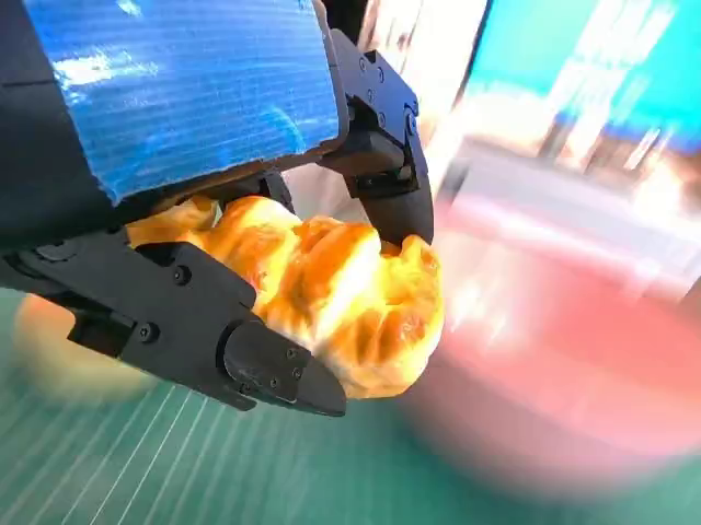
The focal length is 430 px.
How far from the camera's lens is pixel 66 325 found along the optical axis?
0.774 feet

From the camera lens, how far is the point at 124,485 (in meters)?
0.172

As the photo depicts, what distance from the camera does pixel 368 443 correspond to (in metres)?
0.222

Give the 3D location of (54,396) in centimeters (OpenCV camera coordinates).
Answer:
(-13.7, 6.1, 19.8)

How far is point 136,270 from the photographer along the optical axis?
0.074 m

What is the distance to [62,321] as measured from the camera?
23.8 cm

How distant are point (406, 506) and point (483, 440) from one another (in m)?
0.055

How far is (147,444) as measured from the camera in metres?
0.190

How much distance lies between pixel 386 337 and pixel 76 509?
142 millimetres

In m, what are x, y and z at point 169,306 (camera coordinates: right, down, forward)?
(-0.033, 0.008, 0.079)

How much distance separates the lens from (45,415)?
7.44 inches

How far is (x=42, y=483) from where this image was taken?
0.165 metres

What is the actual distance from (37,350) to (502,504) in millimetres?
247

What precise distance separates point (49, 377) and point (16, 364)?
0.018 m

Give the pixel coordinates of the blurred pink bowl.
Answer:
(592,371)

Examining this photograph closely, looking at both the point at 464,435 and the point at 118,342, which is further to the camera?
the point at 464,435

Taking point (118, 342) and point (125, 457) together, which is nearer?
point (118, 342)

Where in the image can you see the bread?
(345, 296)
